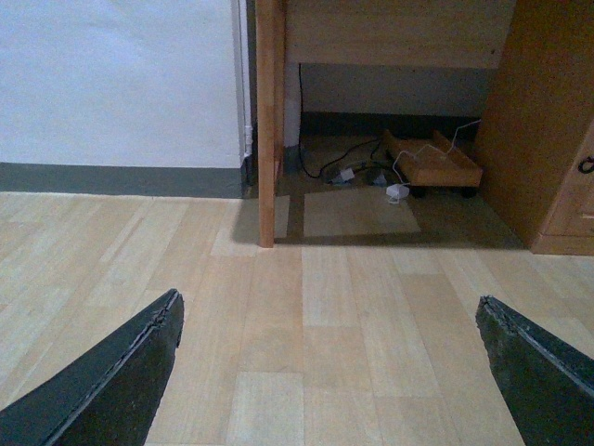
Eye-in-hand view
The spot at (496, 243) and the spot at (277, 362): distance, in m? Close to 0.759 m.
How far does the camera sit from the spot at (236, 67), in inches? I'd estimate 41.0 in.
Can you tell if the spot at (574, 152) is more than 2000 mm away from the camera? no
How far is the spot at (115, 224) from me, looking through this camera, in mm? The camera is 1114 mm from the spot at (115, 224).
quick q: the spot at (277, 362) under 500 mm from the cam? no
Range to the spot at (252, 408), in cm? Its depth is about 62.9 cm.
